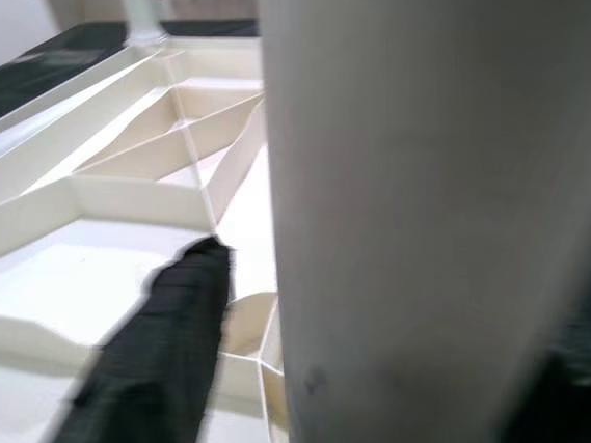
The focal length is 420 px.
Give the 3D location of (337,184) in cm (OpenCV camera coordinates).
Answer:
(0.4, -0.4, 4.1)

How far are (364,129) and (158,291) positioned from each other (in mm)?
57

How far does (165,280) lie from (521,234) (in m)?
0.064

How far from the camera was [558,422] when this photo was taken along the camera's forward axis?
64 millimetres

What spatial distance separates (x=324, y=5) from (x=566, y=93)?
0.070ft

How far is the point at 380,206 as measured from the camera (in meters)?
0.040

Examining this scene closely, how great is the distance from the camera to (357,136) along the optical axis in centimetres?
3.7

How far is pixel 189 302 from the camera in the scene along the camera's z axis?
7.4 centimetres

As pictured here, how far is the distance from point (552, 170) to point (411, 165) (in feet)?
0.045

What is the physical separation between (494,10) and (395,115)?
0.43 inches

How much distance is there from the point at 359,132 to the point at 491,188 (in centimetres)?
1.3

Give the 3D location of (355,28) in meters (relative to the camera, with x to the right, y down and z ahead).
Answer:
(0.005, -0.016, 0.034)

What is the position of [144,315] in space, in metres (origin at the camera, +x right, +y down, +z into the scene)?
(-0.025, 0.016, 0.070)

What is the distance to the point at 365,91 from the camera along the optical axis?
0.035 meters

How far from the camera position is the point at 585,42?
32 mm

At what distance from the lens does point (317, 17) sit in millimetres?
36

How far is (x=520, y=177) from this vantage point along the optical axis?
3.7cm

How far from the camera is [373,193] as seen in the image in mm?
39
